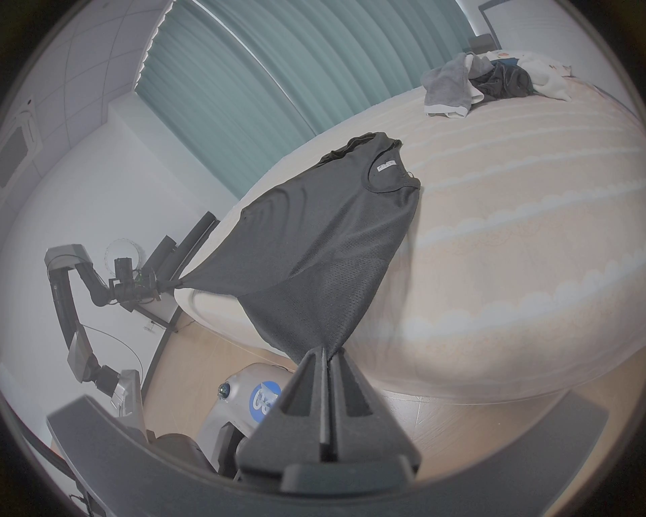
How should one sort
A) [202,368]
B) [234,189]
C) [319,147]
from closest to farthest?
[319,147] → [202,368] → [234,189]

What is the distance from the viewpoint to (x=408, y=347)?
114 mm

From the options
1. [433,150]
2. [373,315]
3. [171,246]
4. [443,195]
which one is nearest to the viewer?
[373,315]

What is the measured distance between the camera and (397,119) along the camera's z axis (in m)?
0.411

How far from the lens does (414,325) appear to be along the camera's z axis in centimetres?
11.2

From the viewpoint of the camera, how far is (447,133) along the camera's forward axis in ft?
0.744

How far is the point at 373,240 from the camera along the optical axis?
0.159 meters

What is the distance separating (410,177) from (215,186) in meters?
2.783

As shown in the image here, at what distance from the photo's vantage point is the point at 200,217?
6.849ft

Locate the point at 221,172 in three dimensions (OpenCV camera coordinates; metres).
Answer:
(-1.442, -1.224, 2.104)

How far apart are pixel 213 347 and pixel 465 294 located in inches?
59.93

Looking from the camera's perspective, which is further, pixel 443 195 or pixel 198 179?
pixel 198 179

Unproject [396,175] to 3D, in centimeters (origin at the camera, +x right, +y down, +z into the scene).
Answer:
(9.8, -11.0, 20.8)

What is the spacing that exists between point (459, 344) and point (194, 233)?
2.601 metres

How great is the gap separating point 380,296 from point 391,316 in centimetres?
2.0

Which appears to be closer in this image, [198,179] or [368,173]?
[368,173]

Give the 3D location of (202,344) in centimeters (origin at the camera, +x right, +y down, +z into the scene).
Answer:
(-103.5, 73.2, 122.2)

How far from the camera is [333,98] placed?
3.806 feet

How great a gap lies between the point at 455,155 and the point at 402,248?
7.04 inches

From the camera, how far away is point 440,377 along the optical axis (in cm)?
10.4

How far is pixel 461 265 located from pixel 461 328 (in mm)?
47

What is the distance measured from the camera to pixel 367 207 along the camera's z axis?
0.198 m

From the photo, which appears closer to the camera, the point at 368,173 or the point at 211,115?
the point at 368,173
